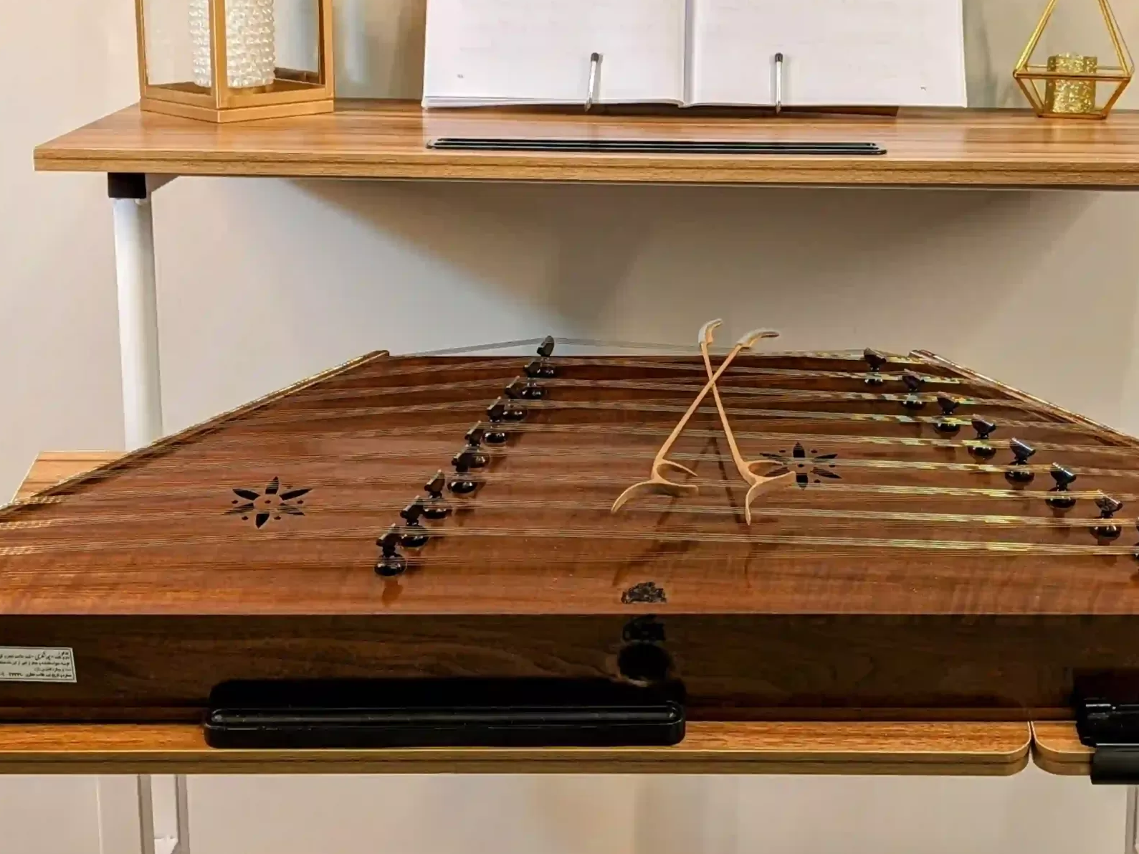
<question>Tell me how wide the crossed mallet pair at (746, 467) is.
A: 0.3 feet B: 0.5 feet C: 0.8 feet</question>
<answer>A: 0.3 feet</answer>
<question>Checking: how far is the crossed mallet pair at (746, 467) from my camera right now?
A: 7.4 feet B: 2.9 feet C: 1.8 feet D: 4.6 feet</question>
<answer>D: 4.6 feet</answer>
